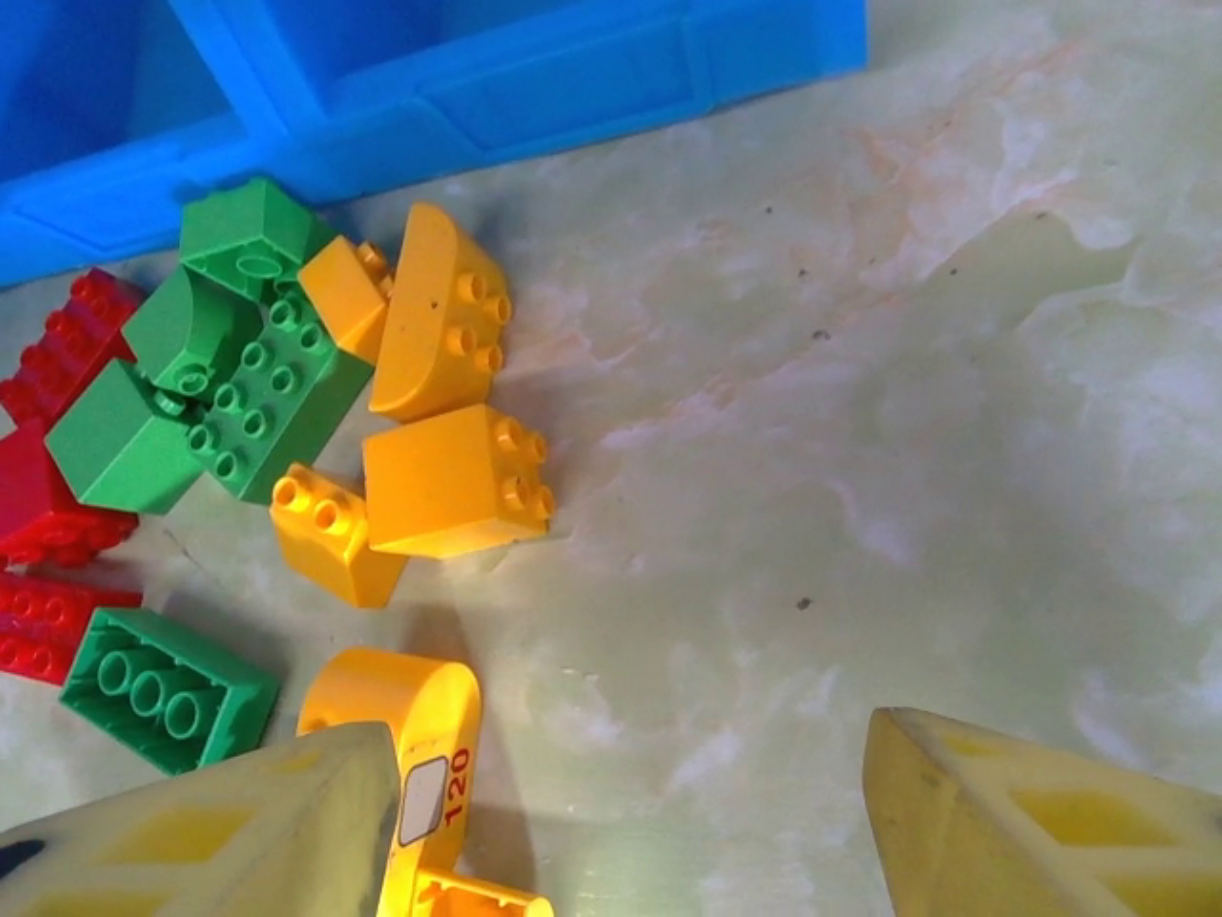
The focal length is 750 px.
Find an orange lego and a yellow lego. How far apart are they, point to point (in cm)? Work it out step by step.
Orange lego: pixel (319, 520), depth ~ 20.3 cm
Yellow lego: pixel (455, 488), depth ~ 19.2 cm
Offset across the image ~ 4.1 cm
Depth offset = 20.3 - 19.2 = 1.1 cm
Total distance = sqrt(offset across the image**2 + depth offset**2) = sqrt(4.1**2 + 1.1**2) = 4.2 cm
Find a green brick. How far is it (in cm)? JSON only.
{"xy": [188, 705], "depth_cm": 22.2}
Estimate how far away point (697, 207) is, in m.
0.22
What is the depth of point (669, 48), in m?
0.18
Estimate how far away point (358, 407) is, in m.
0.25
